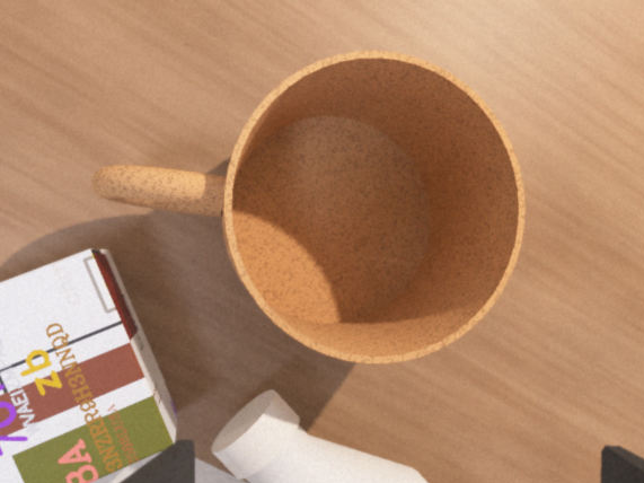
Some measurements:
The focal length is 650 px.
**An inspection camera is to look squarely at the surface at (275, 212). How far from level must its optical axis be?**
90°

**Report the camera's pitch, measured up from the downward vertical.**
11°

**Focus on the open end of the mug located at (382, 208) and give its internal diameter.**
4 in

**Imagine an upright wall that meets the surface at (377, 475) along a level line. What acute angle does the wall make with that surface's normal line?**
64°

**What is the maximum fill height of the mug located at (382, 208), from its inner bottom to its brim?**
3 in

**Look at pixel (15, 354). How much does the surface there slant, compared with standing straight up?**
90°

